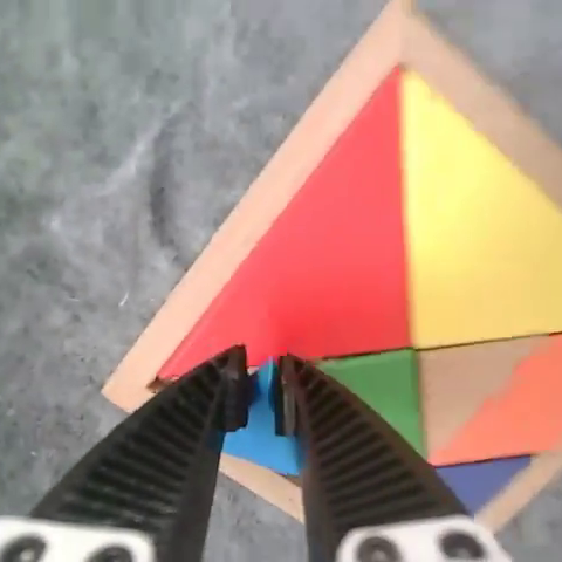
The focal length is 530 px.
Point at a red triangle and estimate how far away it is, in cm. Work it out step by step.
Pixel: (319, 292)
Edge pixels: (275, 221), (408, 325)
Size in pixels = √((408 - 275)² + (325 - 221)²) = 169 px
Real size ≈ 4.4 cm
Distance from the camera = focal length · real size / size in pixels = 530 · 4.4 / 169 = 13.8 cm
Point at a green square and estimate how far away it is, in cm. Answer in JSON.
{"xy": [384, 379], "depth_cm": 14.3}
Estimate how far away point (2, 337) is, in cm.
14.8
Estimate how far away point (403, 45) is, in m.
0.121
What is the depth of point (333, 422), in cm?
10.3
